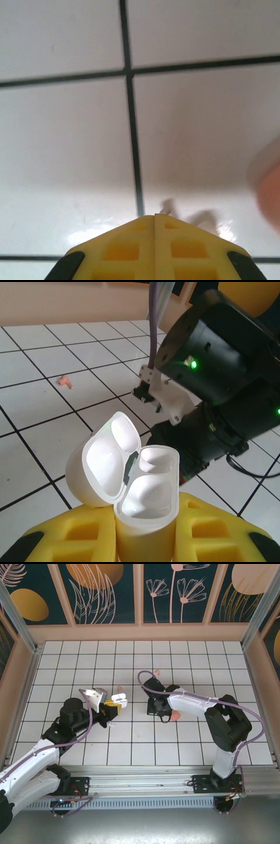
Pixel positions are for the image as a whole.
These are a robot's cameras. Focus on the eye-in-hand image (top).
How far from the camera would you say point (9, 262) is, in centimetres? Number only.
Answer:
14.0
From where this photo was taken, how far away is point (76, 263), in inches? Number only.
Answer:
2.3
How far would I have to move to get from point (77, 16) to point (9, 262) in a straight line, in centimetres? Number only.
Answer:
14.4
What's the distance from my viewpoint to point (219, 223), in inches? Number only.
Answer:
4.6
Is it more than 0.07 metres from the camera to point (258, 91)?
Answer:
yes
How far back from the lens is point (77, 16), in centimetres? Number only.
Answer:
11.1
